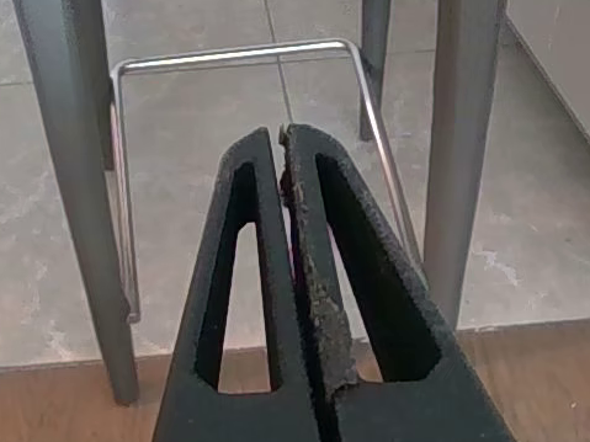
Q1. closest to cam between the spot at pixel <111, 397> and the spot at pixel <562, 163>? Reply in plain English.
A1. In this photo, of the spot at pixel <111, 397> and the spot at pixel <562, 163>, the one closer to the camera is the spot at pixel <111, 397>.

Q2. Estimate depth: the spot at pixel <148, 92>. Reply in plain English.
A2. The spot at pixel <148, 92> has a depth from the camera of 132.6 cm.

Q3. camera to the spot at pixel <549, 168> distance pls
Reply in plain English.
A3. Seen from the camera, the spot at pixel <549, 168> lies at a depth of 116.7 cm.

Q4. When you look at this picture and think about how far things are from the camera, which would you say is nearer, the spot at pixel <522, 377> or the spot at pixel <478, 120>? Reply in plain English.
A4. Depth-wise, of the spot at pixel <522, 377> and the spot at pixel <478, 120>, the nearer is the spot at pixel <478, 120>.

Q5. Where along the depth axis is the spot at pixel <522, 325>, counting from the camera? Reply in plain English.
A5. The spot at pixel <522, 325> sits 96.5 cm from the camera.

